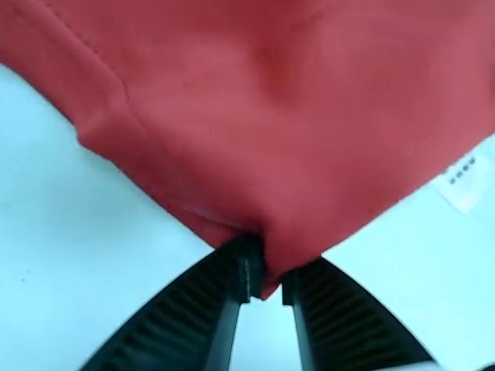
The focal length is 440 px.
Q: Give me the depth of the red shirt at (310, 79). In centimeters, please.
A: About 12.3 cm.
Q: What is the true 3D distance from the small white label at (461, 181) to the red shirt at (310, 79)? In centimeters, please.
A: I get 6.3 cm.
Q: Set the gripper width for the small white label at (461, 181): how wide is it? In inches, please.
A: The small white label at (461, 181): about 0.7 in.
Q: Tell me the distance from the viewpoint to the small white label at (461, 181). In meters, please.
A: Estimated at 0.146 m.
